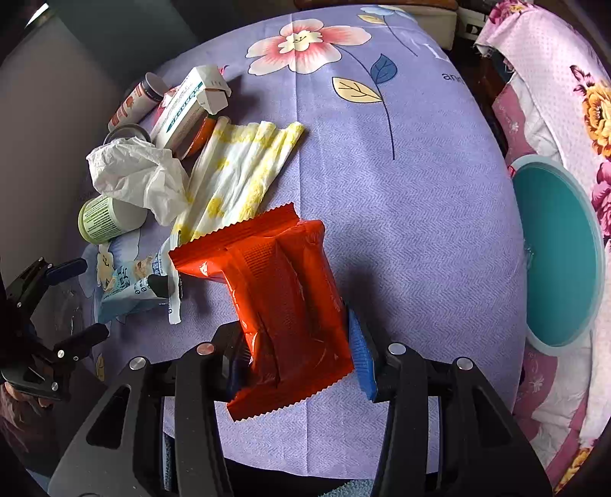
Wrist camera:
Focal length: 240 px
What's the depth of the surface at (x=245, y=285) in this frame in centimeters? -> It's about 8.2 centimetres away.
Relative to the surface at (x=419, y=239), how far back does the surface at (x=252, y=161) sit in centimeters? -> Approximately 4.0 centimetres.
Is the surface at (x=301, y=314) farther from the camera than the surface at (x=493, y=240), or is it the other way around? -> The surface at (x=493, y=240) lies farther out.
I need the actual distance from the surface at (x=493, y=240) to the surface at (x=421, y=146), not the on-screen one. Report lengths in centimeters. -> Looks like 8.7 centimetres.
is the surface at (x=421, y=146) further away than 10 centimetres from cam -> yes
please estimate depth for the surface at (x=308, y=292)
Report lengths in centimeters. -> It's 9.5 centimetres away.
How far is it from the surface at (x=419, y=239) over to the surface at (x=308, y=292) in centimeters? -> approx 8.5 centimetres
